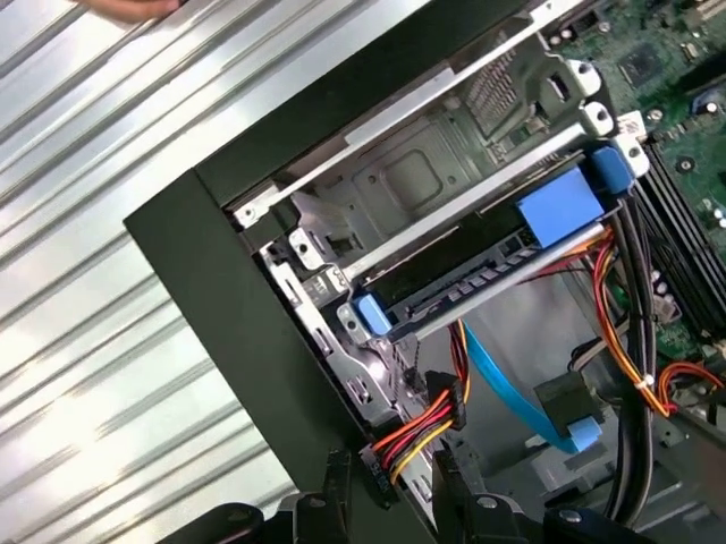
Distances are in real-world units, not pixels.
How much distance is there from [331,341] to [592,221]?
11.3cm

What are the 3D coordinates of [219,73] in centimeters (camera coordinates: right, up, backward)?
(-10.6, 15.1, -33.0)

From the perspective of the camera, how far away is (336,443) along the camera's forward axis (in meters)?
0.171

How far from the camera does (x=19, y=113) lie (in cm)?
34.3

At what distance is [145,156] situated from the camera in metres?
0.342

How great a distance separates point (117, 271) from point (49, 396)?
0.124 metres

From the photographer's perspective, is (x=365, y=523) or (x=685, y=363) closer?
(x=365, y=523)

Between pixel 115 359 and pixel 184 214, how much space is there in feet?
0.836

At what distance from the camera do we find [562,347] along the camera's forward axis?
0.330m

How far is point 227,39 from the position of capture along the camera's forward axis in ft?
1.075

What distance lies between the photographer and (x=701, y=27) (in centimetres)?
28.2

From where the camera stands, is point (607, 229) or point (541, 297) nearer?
point (607, 229)

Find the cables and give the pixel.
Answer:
(413,436)

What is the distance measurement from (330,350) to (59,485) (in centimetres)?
35.3

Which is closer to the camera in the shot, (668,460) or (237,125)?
(668,460)

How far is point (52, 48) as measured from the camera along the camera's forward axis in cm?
33.5

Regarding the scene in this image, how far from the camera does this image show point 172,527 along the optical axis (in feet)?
1.216

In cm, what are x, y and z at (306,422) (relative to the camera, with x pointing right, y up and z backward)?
(-2.1, -5.5, -17.0)
